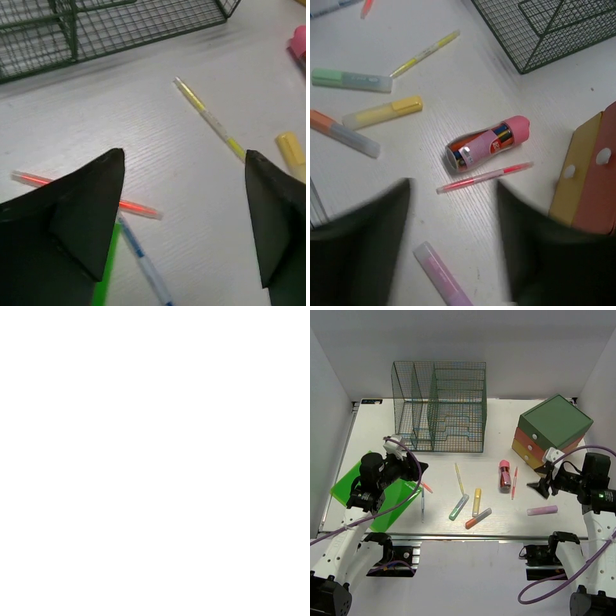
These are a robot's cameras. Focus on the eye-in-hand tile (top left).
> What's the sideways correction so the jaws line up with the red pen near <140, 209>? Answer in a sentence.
To be in line with the red pen near <140, 209>, the fingertips should slide 5.1 centimeters left.
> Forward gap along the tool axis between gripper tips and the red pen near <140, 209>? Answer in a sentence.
The axial distance from the jaws to the red pen near <140, 209> is 5.0 centimeters.
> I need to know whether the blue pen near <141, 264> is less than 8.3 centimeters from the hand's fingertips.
No
